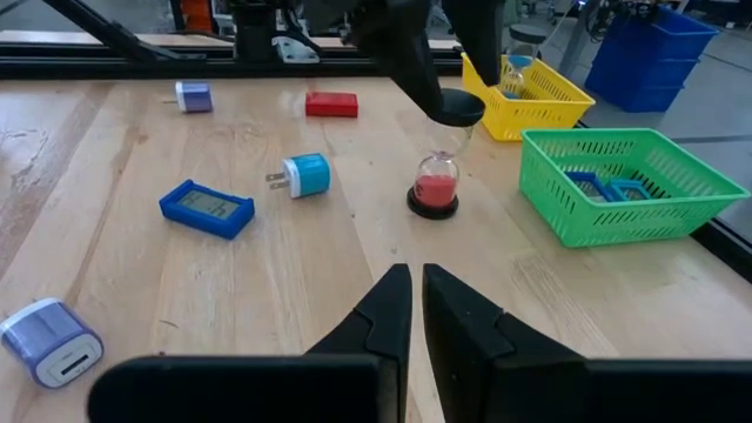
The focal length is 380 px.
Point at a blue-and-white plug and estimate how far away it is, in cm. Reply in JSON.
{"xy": [303, 175], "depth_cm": 31.8}
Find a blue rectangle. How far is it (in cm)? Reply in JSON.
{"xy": [226, 228], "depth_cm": 28.1}
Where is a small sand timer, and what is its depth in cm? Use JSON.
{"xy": [431, 197], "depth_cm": 32.2}
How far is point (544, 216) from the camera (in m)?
0.34
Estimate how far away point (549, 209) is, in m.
0.33
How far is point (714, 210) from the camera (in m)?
0.31
